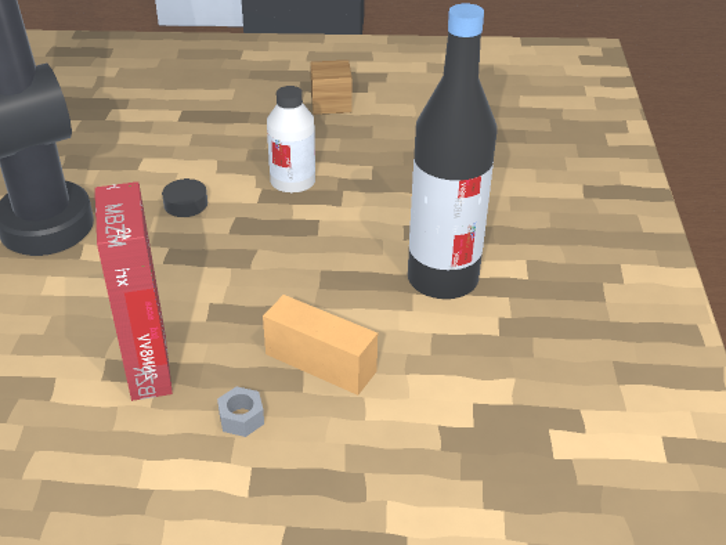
The z-distance from the camera to the bottle at (x=291, y=143) is 1.081 m.
The range from the camera to the nut at (x=241, y=421) is 0.827 m.
Between the box at (x=132, y=289) and the cap at (x=184, y=198), the one lying at greater depth is the cap.
Between the box at (x=132, y=289) and the bottle at (x=291, y=143), the distance is 0.358 m.
Given the surface at (x=33, y=244) and the surface at (x=237, y=429), the farther one from the lens is the surface at (x=33, y=244).
The surface at (x=150, y=497) appears at a camera distance of 0.788 m.
